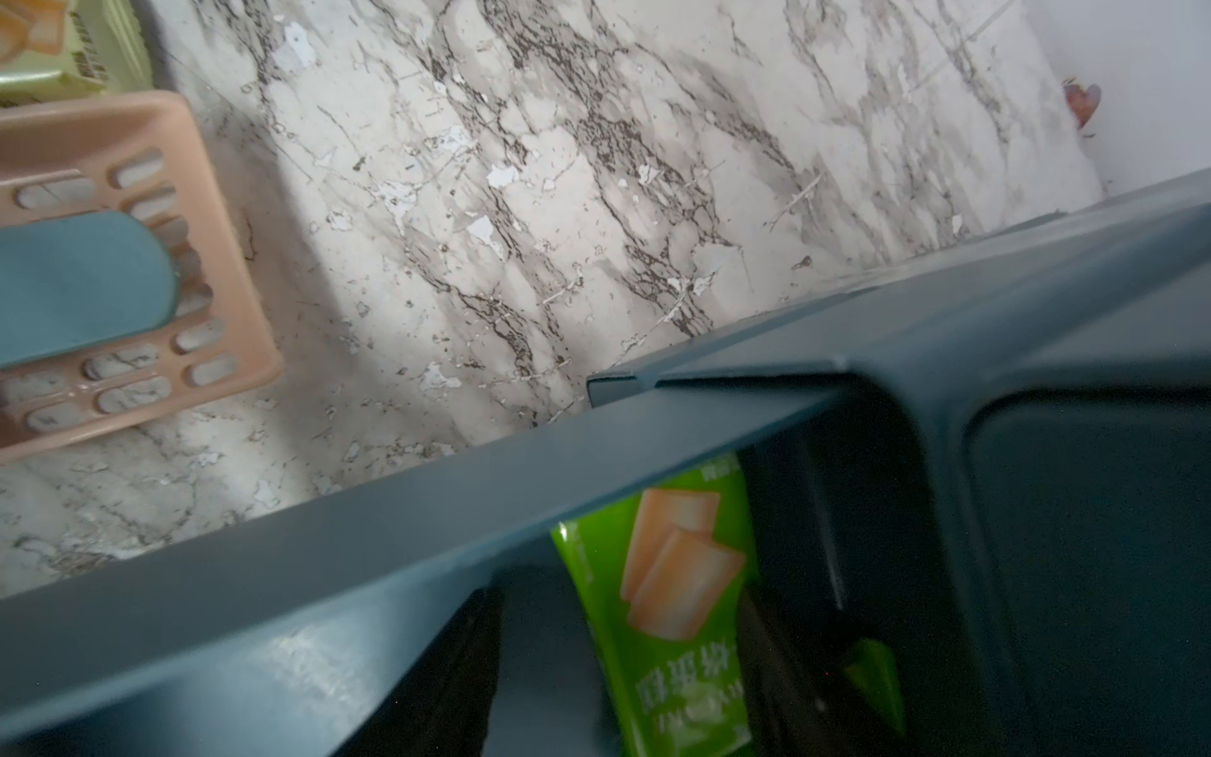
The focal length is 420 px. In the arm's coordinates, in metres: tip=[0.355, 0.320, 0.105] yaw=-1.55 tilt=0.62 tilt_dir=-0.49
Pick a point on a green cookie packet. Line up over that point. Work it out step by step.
Green cookie packet: at (681, 590)
Going straight down, the gripper lands at: (611, 618)
Gap right in the image ≈ 0.015 m
Gap up in the image ≈ 0.006 m
Image right, in the arm's axes = (cos(yaw), sin(yaw)) = (cos(-1.55), sin(-1.55)) = (0.021, -1.000)
Image up, in the arm's axes = (-sin(yaw), cos(yaw)) = (1.000, 0.021)
Move = gap right × image right + gap up × image up = 0.015 × (0.021, -1.000) + 0.006 × (1.000, 0.021) = (0.006, -0.015) m
Goal = tip + move = (0.355, 0.320) + (0.006, -0.015) = (0.361, 0.305) m
Distance to move = √(0.006² + (-0.015)²) = 0.016 m
Lined up already (within 0.02 m)? 0.016 < 0.02, so yes
